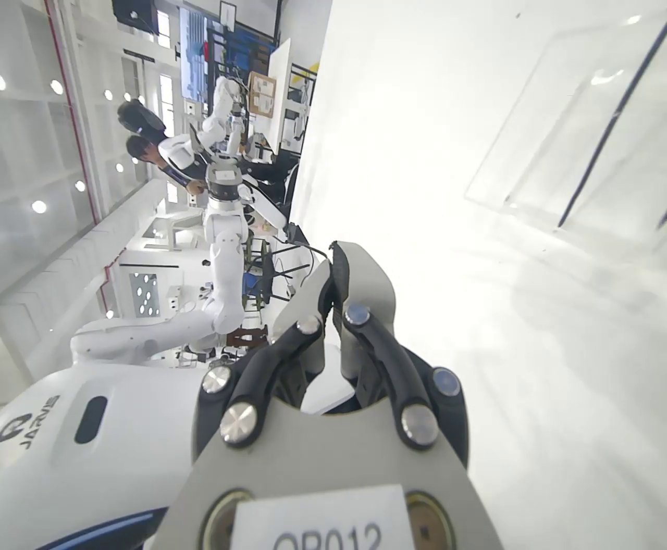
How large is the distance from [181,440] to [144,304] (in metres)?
6.238

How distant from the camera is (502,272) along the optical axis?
0.181 metres

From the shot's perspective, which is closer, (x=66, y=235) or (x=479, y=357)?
(x=479, y=357)

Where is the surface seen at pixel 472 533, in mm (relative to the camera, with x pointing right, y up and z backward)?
(25, -51, -43)

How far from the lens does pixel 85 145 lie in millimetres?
4035

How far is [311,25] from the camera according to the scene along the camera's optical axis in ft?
8.728

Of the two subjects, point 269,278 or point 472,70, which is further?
point 269,278

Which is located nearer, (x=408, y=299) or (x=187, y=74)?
(x=408, y=299)

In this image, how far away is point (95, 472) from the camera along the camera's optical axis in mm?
293

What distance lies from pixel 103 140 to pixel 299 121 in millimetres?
4617

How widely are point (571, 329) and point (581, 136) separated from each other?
0.389 ft

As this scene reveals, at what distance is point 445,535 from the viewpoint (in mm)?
43

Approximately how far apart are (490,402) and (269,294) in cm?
270.6

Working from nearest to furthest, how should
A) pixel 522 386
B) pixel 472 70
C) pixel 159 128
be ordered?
pixel 522 386, pixel 472 70, pixel 159 128

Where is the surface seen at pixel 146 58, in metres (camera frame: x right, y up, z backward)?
(-3.494, 3.709, -4.193)

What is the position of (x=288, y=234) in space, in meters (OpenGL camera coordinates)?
(-0.426, 0.249, -2.081)

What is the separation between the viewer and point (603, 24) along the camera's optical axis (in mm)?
136

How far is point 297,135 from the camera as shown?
2667 millimetres

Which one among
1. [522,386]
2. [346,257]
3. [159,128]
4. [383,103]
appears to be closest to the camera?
[346,257]

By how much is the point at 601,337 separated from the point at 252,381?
0.184 meters

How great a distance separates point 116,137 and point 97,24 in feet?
5.655

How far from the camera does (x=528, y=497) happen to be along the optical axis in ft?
0.506

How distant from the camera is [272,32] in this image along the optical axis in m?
4.105
